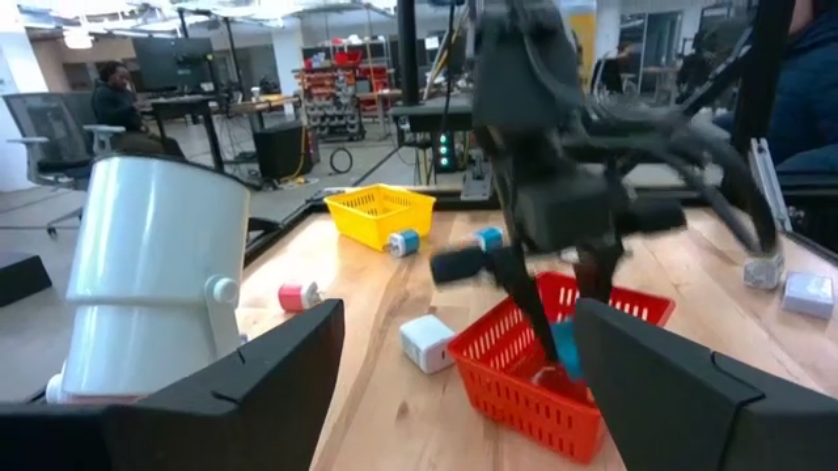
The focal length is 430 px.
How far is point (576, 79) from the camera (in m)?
0.241
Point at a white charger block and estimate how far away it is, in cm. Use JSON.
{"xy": [426, 334], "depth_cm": 36.5}
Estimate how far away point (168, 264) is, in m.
0.269
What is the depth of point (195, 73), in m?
3.753
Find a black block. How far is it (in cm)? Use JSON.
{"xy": [24, 279], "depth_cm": 247.9}
